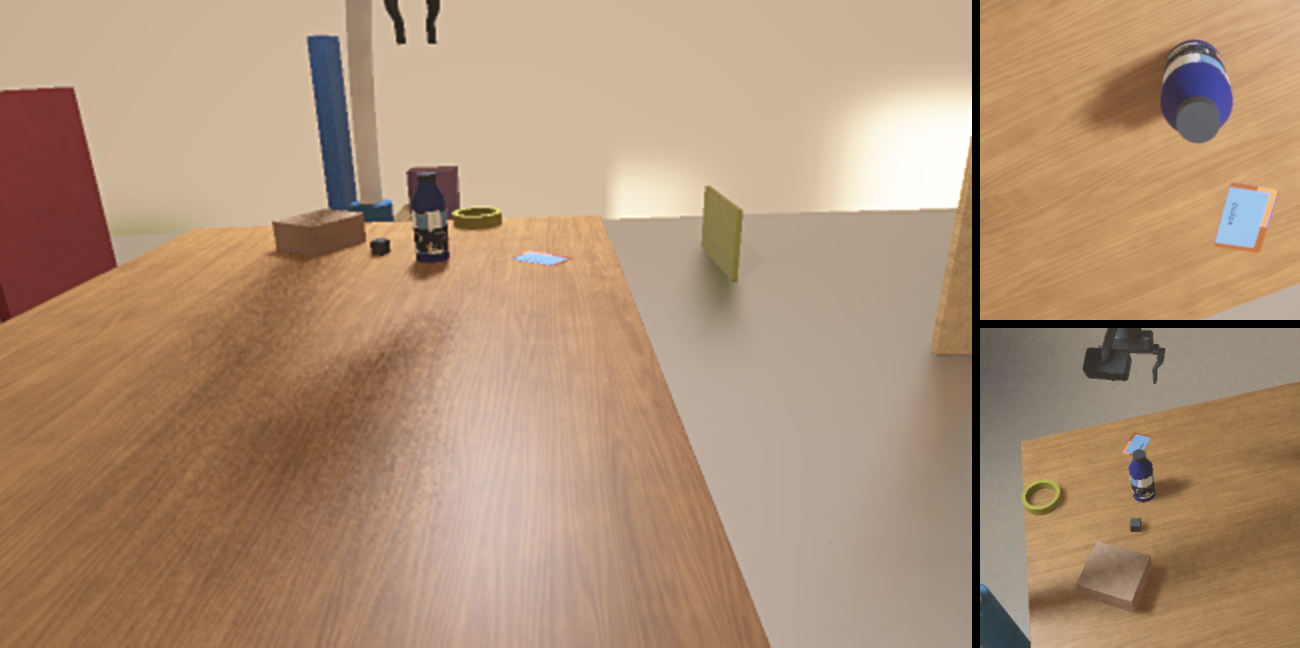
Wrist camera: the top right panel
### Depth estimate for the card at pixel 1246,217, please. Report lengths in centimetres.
50.0 cm.

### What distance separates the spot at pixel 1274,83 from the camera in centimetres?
It's about 43.3 cm away.

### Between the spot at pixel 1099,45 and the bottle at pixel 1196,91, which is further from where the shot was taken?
My answer is the spot at pixel 1099,45.

